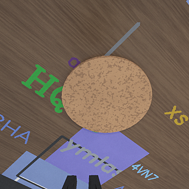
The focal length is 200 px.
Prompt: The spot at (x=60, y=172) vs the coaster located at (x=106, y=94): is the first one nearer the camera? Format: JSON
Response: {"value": false}

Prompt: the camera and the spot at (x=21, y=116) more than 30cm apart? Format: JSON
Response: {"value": false}

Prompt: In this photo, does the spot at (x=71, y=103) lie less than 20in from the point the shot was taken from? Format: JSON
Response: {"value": true}

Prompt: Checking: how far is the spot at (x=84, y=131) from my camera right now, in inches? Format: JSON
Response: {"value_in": 9.4}

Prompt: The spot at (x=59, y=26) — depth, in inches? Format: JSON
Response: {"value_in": 6.9}

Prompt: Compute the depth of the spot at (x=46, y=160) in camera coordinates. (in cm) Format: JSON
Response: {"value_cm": 26.8}

